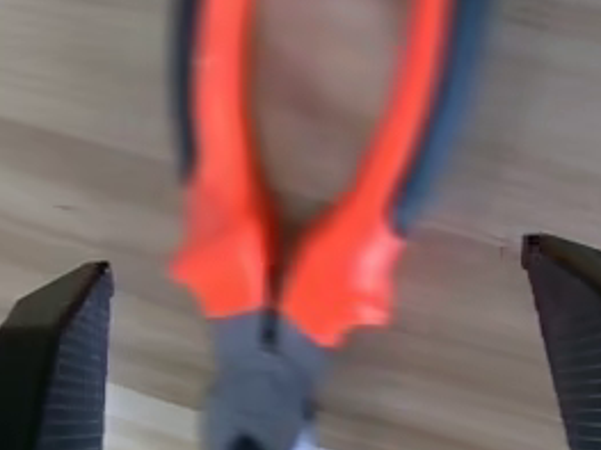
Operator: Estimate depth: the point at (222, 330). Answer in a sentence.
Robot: The point at (222, 330) sits about 7.0 inches away.
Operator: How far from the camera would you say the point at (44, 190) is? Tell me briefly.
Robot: Depth: 7.8 inches.
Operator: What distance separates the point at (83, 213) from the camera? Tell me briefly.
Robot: Maybe 7.8 inches.
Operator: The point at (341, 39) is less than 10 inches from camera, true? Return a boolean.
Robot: True
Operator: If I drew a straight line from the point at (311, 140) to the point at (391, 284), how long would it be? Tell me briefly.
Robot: Roughly 1.3 inches.
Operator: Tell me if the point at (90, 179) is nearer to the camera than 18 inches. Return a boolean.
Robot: True
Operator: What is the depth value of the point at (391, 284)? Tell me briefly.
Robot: Close to 7.3 inches.
